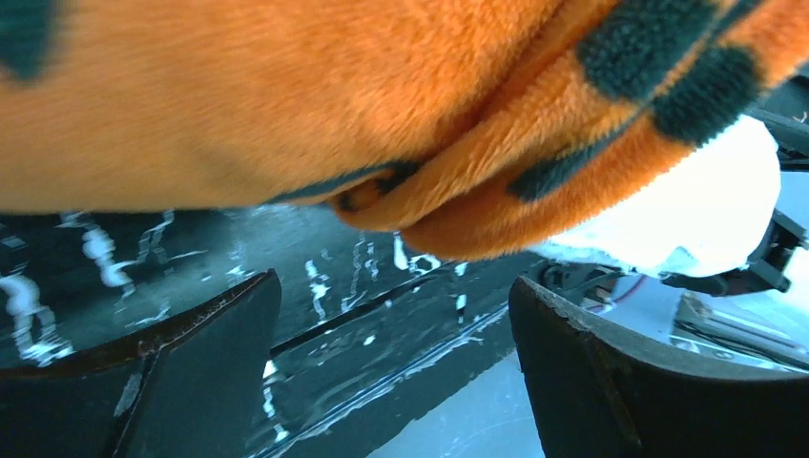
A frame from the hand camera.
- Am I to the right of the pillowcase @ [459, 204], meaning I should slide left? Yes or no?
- no
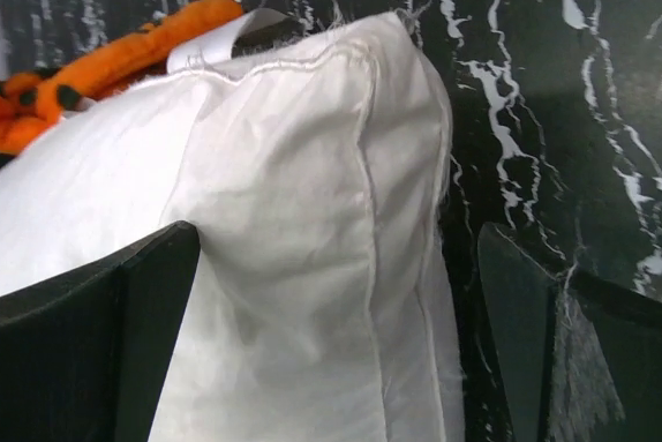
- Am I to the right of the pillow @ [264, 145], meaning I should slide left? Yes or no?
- yes
